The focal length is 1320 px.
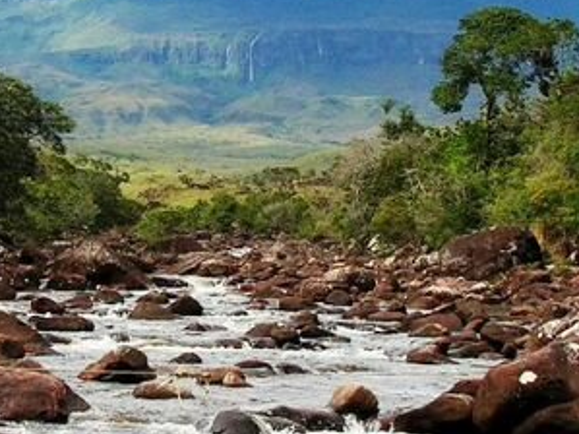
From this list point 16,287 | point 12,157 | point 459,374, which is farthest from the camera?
point 12,157

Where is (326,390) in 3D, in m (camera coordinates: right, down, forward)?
(0.77, 3.69, 28.35)

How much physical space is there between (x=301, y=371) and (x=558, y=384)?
10.6 meters

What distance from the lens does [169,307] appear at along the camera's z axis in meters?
48.3

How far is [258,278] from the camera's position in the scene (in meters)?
70.0

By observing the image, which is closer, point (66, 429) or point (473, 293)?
point (66, 429)

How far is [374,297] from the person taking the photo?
5619cm

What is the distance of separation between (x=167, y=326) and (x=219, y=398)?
58.0ft

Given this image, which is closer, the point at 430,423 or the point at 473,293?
the point at 430,423

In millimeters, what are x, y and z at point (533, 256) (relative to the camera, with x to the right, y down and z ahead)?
(11330, 1838, 62553)

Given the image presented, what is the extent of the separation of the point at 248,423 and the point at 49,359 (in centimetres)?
1200

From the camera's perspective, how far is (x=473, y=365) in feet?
115

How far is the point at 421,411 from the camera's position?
2278 centimetres

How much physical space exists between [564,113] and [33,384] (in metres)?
55.2

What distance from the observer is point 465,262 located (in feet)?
205

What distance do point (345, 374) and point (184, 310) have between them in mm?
16786

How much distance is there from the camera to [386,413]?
24.5 m

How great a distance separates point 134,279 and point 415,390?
35275mm

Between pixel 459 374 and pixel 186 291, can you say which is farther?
pixel 186 291

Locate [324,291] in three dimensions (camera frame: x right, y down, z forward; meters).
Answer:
(1.52, 3.28, 58.55)

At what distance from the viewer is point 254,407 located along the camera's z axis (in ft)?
80.6

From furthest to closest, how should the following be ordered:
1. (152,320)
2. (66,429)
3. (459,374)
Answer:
1. (152,320)
2. (459,374)
3. (66,429)

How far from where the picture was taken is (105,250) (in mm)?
65813
